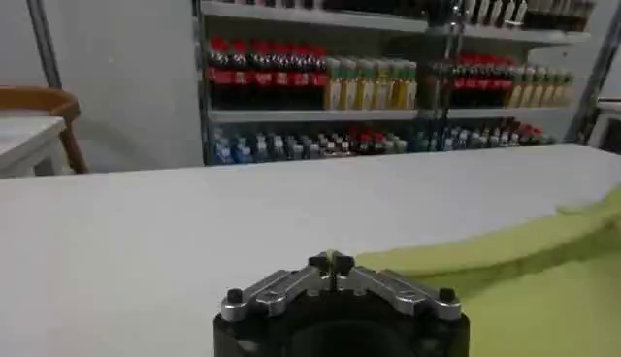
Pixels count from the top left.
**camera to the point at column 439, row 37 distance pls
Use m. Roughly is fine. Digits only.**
1.3

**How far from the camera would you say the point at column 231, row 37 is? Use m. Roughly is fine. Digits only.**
1.4

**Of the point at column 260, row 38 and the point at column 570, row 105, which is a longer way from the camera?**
point at column 570, row 105

